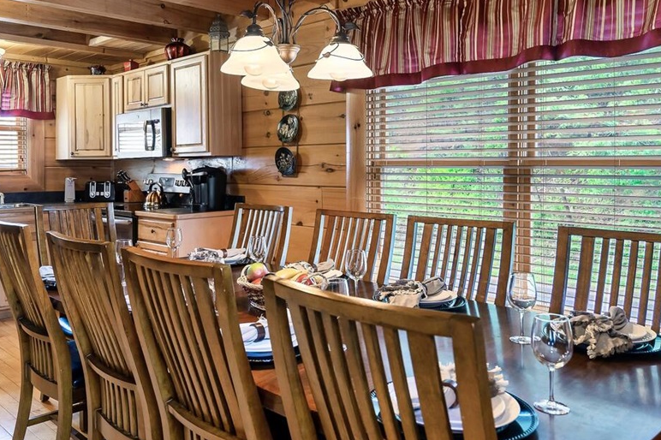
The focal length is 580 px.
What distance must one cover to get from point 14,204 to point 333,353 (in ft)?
16.4

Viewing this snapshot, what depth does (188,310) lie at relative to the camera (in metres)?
1.38

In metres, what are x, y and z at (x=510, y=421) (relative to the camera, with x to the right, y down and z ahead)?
(0.34, 0.38, 1.18)

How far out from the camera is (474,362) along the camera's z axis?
0.87m

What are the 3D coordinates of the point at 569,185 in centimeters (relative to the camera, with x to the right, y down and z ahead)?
(113, -17, 288)

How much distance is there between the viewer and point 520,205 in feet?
10.0

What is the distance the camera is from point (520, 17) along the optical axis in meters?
2.85

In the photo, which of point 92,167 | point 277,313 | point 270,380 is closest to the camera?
point 277,313

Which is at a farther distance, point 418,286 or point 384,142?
point 384,142

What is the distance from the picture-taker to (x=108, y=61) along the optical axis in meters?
5.64

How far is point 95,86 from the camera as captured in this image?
5130mm

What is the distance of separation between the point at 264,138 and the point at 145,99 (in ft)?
4.05

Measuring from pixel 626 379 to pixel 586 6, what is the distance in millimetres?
1804

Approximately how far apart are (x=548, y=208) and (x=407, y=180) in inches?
32.3

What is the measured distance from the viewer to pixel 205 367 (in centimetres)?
143

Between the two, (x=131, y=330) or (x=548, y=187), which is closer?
(x=131, y=330)

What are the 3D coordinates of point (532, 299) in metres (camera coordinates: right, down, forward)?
(0.59, 0.23, 1.80)

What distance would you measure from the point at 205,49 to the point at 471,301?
3281 mm

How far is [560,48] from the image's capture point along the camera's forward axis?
8.92 ft

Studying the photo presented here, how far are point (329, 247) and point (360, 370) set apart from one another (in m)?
1.85

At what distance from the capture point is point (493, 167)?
3.14 m

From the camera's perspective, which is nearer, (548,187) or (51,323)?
(51,323)

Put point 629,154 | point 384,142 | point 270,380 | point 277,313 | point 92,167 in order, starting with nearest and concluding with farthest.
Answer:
point 277,313, point 270,380, point 629,154, point 384,142, point 92,167
